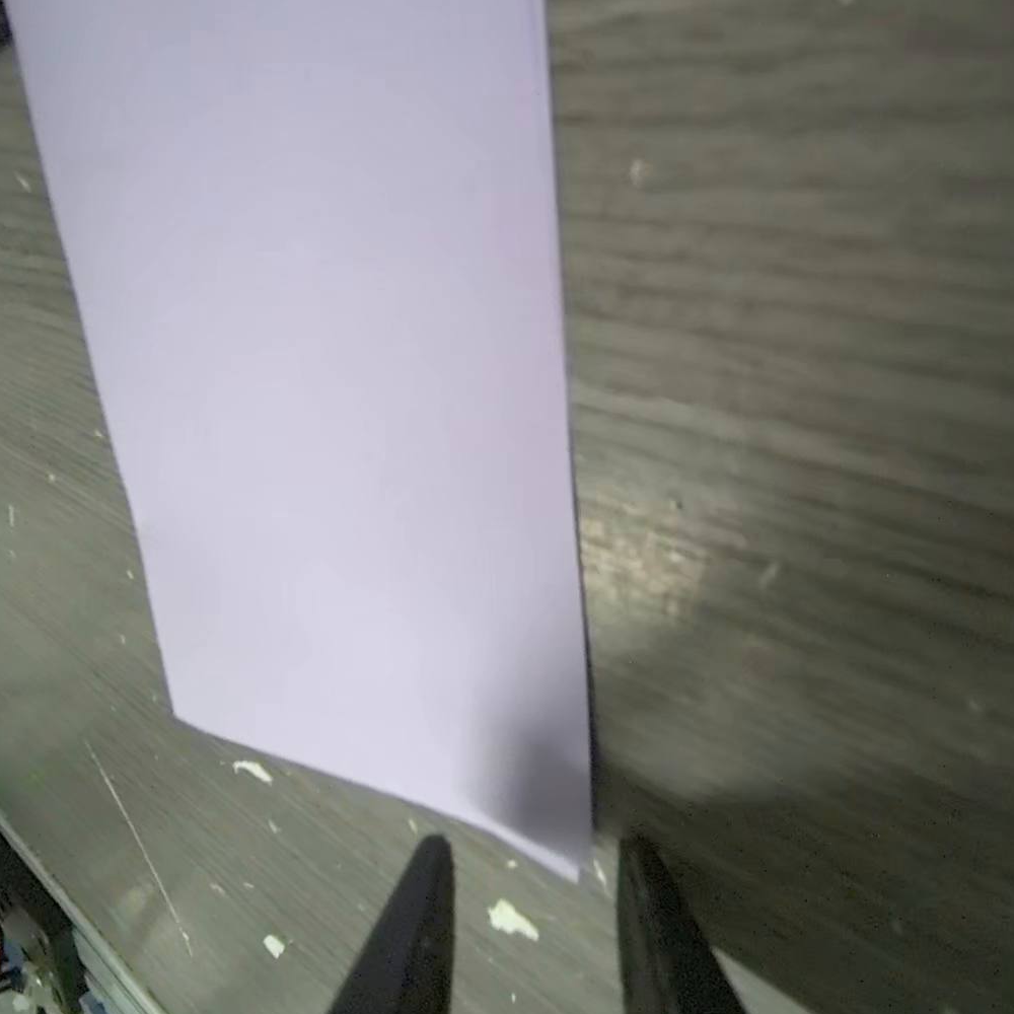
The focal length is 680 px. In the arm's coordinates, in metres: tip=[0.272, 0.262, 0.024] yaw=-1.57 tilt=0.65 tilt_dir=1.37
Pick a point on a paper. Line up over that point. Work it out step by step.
Paper: at (279, 34)
Going straight down, the gripper lands at: (567, 829)
Gap right in the image ≈ -0.037 m
Gap up in the image ≈ 0.099 m
Image right, in the arm's axes = (cos(yaw), sin(yaw)) = (cos(-1.57), sin(-1.57)) = (0.001, -1.000)
Image up, in the arm's axes = (-sin(yaw), cos(yaw)) = (1.000, 0.001)
Move = gap right * image right + gap up * image up = -0.037 * (0.001, -1.000) + 0.099 * (1.000, 0.001) = (0.099, 0.037) m
Goal = tip + move = (0.272, 0.262) + (0.099, 0.037) = (0.371, 0.299) m
Distance to move = sqrt(0.099^2 + 0.037^2) = 0.106 m
Lined up before moving (within 0.02 m)? 0.106 >= 0.02, so no
